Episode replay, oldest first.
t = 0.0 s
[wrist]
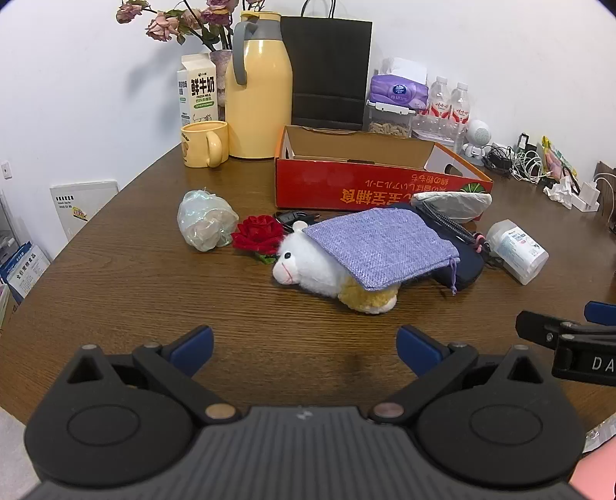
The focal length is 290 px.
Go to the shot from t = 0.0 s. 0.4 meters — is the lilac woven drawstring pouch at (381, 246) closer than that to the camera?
yes

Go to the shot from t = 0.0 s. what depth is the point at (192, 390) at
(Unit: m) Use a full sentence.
The point at (192, 390) has a depth from the camera of 0.066 meters.

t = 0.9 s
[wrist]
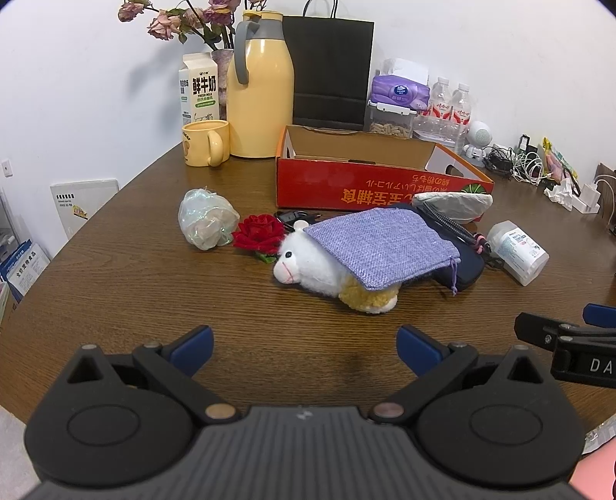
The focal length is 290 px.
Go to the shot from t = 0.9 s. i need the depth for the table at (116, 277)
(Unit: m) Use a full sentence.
Looking through the camera, the table at (116, 277) is about 0.264 meters away.

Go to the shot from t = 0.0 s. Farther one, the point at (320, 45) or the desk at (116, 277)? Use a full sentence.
Checking the point at (320, 45) against the desk at (116, 277), the farther from the camera turns out to be the point at (320, 45).

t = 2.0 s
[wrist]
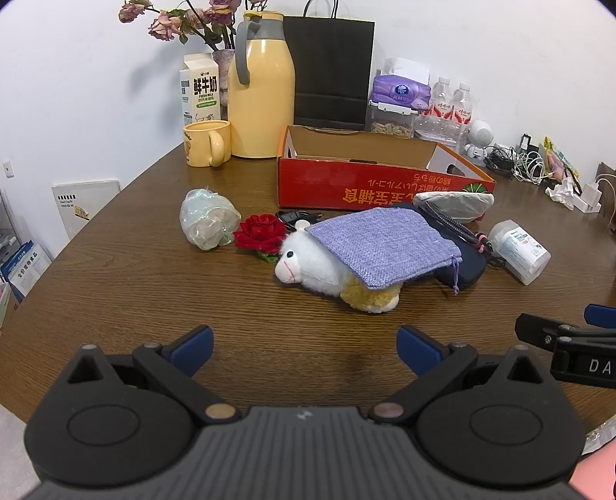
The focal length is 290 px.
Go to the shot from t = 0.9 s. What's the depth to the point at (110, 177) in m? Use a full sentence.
The point at (110, 177) lies at roughly 0.848 meters from the camera.

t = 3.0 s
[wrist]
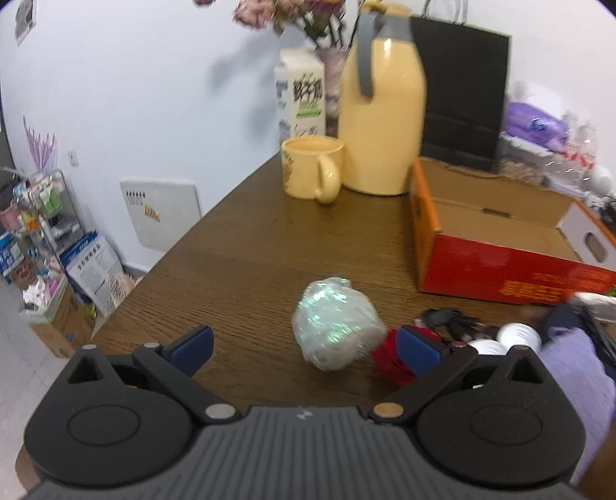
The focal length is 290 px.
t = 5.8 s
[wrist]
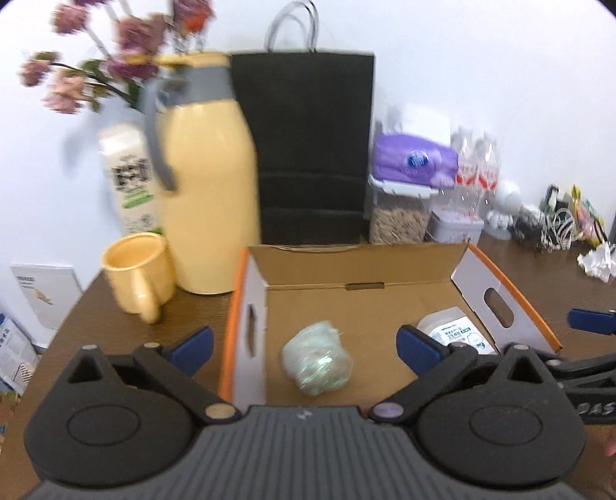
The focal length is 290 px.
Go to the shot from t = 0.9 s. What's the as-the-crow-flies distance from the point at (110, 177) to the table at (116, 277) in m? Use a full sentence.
The real-world distance between the point at (110, 177) and the table at (116, 277) is approximately 0.834 meters.

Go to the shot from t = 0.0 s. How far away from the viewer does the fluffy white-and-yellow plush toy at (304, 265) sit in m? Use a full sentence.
From where the picture was taken, the fluffy white-and-yellow plush toy at (304, 265) is about 0.246 meters away.

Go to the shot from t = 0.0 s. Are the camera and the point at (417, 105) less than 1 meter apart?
yes

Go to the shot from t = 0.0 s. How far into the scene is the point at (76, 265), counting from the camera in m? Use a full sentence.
The z-distance from the camera to the point at (76, 265) is 0.277 meters.

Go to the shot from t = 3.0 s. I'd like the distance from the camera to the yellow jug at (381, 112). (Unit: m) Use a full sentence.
From where the picture was taken, the yellow jug at (381, 112) is about 0.363 meters away.

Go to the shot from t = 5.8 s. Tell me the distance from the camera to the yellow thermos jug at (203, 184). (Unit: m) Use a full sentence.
The yellow thermos jug at (203, 184) has a depth from the camera of 0.303 meters.

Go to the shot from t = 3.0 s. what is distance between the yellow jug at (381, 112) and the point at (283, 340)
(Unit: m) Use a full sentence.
Measured point to point, the yellow jug at (381, 112) and the point at (283, 340) are 0.331 meters apart.

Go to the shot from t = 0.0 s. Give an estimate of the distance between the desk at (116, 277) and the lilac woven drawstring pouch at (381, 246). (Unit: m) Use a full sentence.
The distance separating the desk at (116, 277) and the lilac woven drawstring pouch at (381, 246) is roughly 0.275 meters.

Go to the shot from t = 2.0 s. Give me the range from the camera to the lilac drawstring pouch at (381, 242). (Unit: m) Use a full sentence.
Seen from the camera, the lilac drawstring pouch at (381, 242) lies at a depth of 0.231 meters.

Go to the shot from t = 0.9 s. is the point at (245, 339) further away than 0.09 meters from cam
yes

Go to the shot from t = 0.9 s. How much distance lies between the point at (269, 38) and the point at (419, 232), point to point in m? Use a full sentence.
The direct distance between the point at (269, 38) and the point at (419, 232) works out to 0.457 meters.

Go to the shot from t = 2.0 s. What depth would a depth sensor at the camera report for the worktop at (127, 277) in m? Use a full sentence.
The estimated depth of the worktop at (127, 277) from the camera is 0.267 meters.

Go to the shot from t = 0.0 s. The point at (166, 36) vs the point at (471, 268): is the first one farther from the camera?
yes

